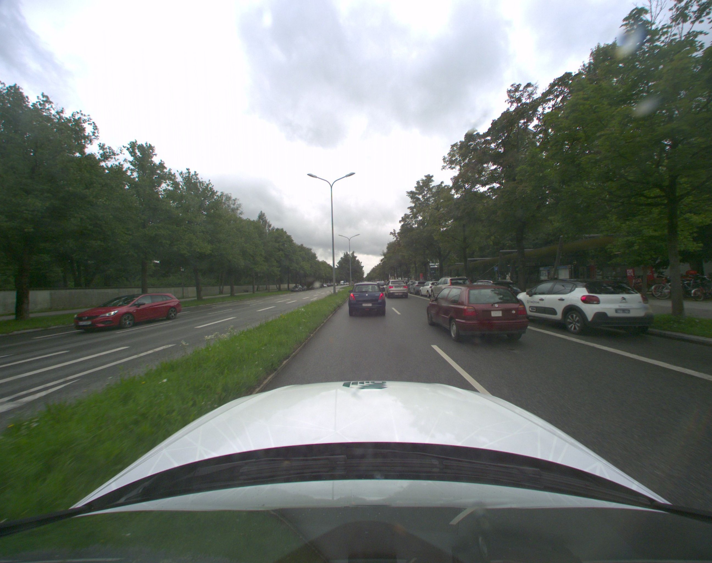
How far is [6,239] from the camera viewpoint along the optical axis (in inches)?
556

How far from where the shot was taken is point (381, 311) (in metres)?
11.5

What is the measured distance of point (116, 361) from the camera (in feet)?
19.2

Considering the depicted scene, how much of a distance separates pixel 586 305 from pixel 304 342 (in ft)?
23.7

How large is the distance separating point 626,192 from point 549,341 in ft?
20.2

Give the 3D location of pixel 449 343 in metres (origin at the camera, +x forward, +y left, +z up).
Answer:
(6.42, -2.14, -1.52)

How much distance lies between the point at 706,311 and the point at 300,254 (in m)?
67.9

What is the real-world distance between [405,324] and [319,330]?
117 inches

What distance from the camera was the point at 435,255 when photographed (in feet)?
96.3

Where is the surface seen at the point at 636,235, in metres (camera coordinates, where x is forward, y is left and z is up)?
(14.58, -15.08, 2.40)

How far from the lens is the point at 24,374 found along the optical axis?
5232 mm

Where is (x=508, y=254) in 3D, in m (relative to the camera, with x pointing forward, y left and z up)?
(29.38, -16.25, 2.70)

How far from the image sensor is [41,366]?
5.84m

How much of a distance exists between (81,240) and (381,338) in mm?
21240

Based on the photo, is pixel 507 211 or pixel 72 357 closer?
pixel 72 357

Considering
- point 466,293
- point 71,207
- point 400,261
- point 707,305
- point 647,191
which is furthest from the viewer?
point 400,261

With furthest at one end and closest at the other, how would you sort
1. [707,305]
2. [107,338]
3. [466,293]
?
[707,305] → [107,338] → [466,293]

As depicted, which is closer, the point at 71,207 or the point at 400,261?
the point at 71,207

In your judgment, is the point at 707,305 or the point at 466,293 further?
the point at 707,305

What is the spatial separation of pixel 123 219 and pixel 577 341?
81.0ft

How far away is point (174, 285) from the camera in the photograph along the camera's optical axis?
42.8 meters

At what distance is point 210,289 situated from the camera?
51601 mm

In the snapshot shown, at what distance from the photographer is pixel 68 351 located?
730cm
